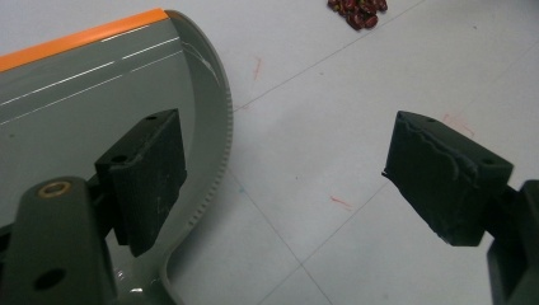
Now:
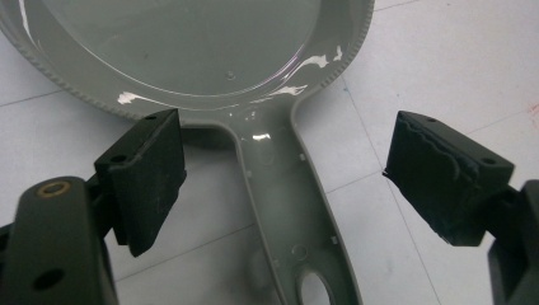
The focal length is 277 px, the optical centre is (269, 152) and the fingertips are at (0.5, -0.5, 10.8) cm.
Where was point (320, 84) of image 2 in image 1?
[198, 211]
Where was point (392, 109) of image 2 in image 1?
[294, 196]
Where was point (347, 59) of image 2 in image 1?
[222, 160]
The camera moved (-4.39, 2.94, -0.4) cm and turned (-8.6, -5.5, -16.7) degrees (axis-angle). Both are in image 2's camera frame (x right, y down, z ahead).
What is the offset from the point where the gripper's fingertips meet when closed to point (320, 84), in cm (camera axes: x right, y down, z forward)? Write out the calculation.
Match in image 1: (198, 211)
Lens distortion: small
Corrected for the turn = (198, 211) rotated by (8.6, 5.5, 16.7) degrees = (219, 150)
Shift in x = 219 - 320 = -101 px
Pixels from centre = 219 - 269 = -50 px
Depth = (focal length * move right - pixels from centre * move ahead) / shift = (277 * (-4.39) - (-50) * (-0.4)) / (-101) = (-1216.03 - 20) / (-101) = -1236.03 / (-101) = 12.2 cm
Right of the camera = (x - centre x) * depth / focal length = (320 - 269) * 12.2 / 277 = 2.2 cm
Down from the camera = (y - centre y) * depth / focal length = (84 - 152) * 12.2 / 277 = -3.0 cm
From the fingertips = (right, down, depth) - fingertips = (2.2, -3.0, 12.2) - (0.5, -0.5, 10.8) = (1.7, -2.5, 1.4) cm
Would closing now pinch that exact spot? no
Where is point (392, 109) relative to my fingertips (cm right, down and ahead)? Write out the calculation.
Match in image 1: (294, 196)
Lens distortion: small
Corrected for the turn = (294, 196) rotated by (8.6, 5.5, 16.7) degrees = (313, 164)
Shift in x = 313 - 392 = -79 px
Pixels from centre = 313 - 269 = 44 px
Depth = (focal length * move right - pixels from centre * move ahead) / shift = (277 * (-4.39) - 44 * (-0.4)) / (-79) = (-1216.03 - (-17.6)) / (-79) = -1198.43 / (-79) = 15.2 cm
Right of the camera = (x - centre x) * depth / focal length = (392 - 269) * 15.2 / 277 = 6.7 cm
Down from the camera = (y - centre y) * depth / focal length = (109 - 152) * 15.2 / 277 = -2.4 cm
From the fingertips = (right, down, depth) - fingertips = (6.7, -2.4, 15.2) - (0.5, -0.5, 10.8) = (6.2, -1.9, 4.4) cm
Would closing now pinch that exact spot? no
